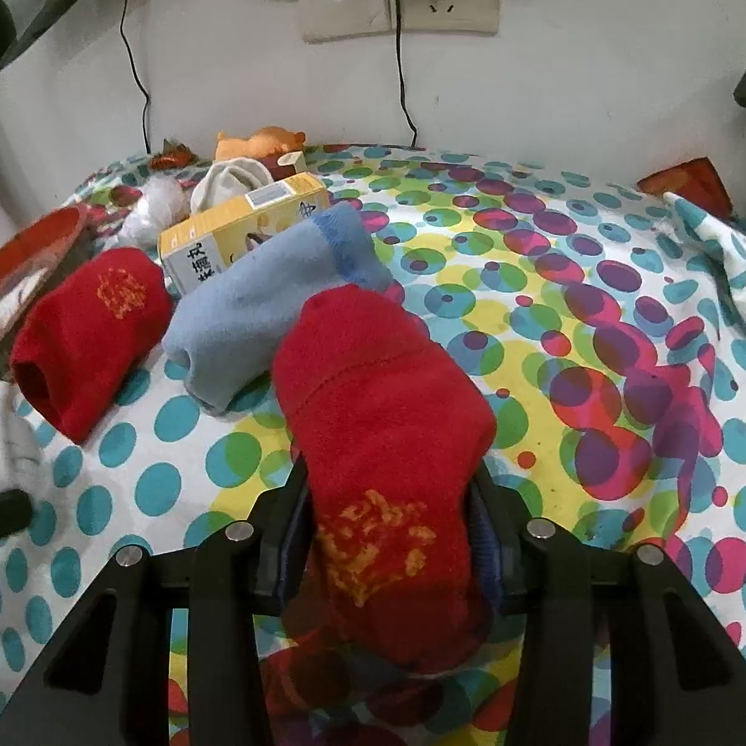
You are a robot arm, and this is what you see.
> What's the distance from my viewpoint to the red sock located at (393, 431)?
0.092 m
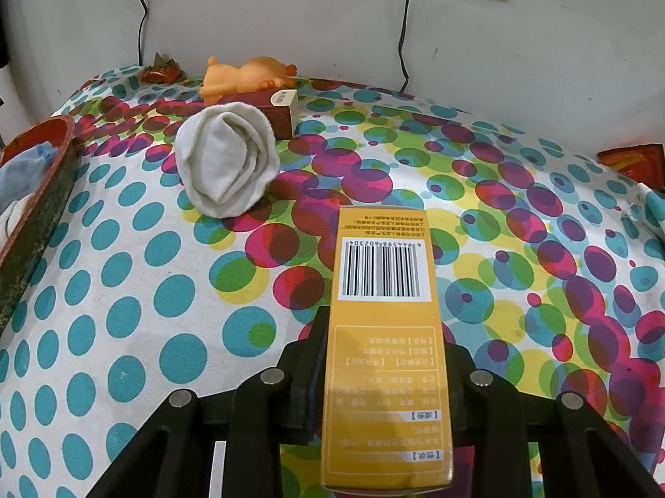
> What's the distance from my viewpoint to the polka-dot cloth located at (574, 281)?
0.151 m
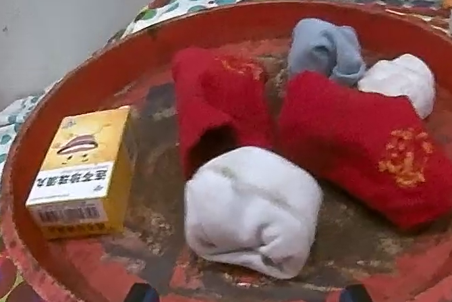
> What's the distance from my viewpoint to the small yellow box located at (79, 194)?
0.207 m
